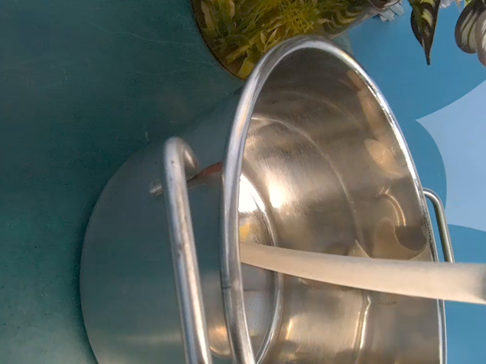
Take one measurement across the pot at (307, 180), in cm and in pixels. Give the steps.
Real span: about 27.4 cm
Opposite edges: (83, 252), (434, 245)
Span in pixels = sqrt((434 - 83)^2 + (252 - 245)^2) = 351 px
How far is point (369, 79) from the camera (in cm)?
21.9
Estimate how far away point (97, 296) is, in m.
0.205
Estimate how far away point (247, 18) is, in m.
0.335
